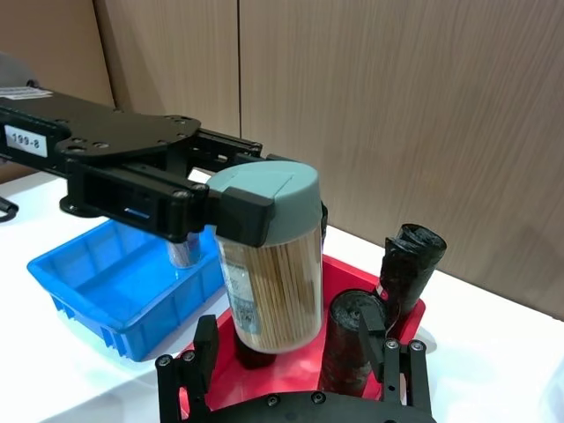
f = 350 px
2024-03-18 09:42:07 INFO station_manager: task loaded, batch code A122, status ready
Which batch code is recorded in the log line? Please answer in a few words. Batch code A122
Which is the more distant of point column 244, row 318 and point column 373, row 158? Point column 373, row 158 sits farther back.
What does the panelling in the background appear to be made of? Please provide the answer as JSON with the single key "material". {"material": "wood"}
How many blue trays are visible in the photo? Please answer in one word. One
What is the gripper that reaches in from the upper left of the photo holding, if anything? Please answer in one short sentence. It is holding a clear tub of thin sticks with a pale teal lid.
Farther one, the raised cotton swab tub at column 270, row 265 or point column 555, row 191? Point column 555, row 191, it's more distant.
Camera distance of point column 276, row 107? 60.5 centimetres or so.
